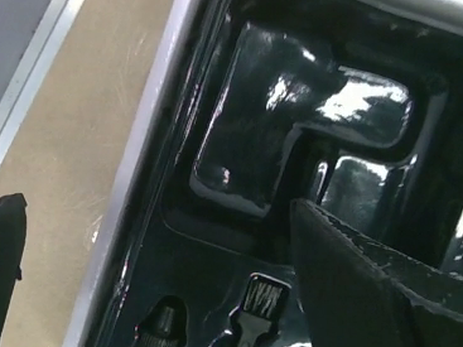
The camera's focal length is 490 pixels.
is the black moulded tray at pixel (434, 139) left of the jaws no
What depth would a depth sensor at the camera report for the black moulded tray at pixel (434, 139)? The distance from the camera to the black moulded tray at pixel (434, 139) is 18.8 centimetres.
